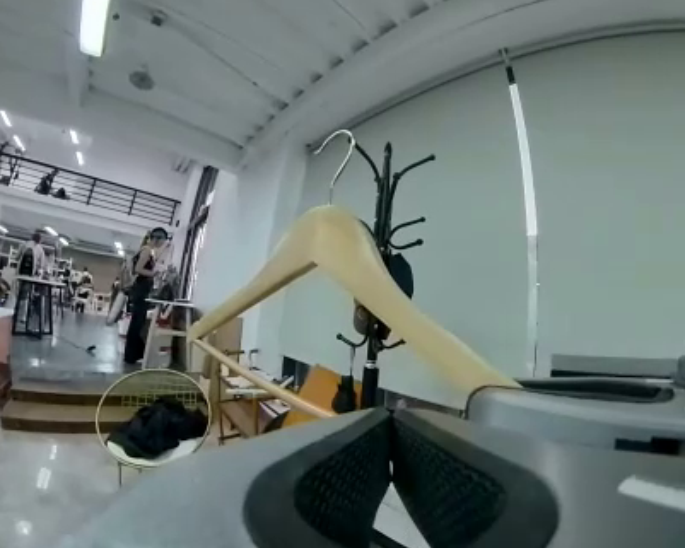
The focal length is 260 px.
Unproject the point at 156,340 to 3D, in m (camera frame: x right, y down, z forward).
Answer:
(-2.150, 0.727, 2.665)

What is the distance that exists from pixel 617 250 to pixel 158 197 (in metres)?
4.783

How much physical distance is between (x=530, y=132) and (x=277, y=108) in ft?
7.314

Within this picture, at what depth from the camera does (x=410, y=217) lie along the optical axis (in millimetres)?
1345

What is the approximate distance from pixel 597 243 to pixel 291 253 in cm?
107.3

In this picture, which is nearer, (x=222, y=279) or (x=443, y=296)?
(x=443, y=296)

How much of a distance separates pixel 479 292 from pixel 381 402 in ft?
2.786

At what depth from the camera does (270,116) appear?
242.1cm

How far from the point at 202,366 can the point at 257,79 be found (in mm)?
2953

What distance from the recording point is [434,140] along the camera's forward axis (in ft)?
4.311

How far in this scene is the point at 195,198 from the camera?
377.6 centimetres

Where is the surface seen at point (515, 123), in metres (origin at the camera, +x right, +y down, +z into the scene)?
(0.800, -0.749, 0.974)

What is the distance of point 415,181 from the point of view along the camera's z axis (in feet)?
4.467

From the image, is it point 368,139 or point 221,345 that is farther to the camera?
point 221,345

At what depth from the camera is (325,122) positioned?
6.721 ft

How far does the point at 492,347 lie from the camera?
90.4 cm

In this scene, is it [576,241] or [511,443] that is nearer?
[511,443]

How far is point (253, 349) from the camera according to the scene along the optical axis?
2.002 m

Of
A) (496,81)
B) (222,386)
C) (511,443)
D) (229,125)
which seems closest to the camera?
(511,443)

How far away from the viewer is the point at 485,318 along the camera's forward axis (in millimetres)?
949

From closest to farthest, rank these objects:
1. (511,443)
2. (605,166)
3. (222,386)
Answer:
(511,443) < (605,166) < (222,386)

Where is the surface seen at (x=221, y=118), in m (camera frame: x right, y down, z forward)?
(-1.316, -1.621, 2.452)

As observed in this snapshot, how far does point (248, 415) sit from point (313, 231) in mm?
1627
